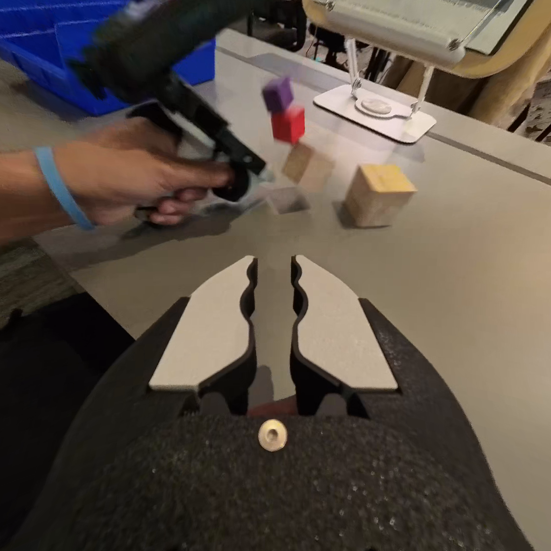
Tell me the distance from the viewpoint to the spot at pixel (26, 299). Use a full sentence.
Along the camera's viewing axis, the spot at pixel (26, 299) is 0.922 meters out.
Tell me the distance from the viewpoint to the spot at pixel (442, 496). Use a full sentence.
Along the camera's viewing axis, the spot at pixel (442, 496) is 0.041 meters out.
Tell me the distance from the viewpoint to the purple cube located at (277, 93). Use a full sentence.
Along the camera's viewing axis, the purple cube located at (277, 93) is 0.209 meters out.
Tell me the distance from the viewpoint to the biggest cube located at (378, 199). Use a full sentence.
Along the camera's viewing axis, the biggest cube located at (378, 199) is 0.252 meters out.
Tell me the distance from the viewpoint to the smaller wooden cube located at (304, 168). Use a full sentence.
Along the camera's viewing axis, the smaller wooden cube located at (304, 168) is 0.256 meters out.
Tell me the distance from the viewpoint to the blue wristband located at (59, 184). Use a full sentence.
Along the camera's viewing axis, the blue wristband located at (59, 184) is 0.160 meters out.
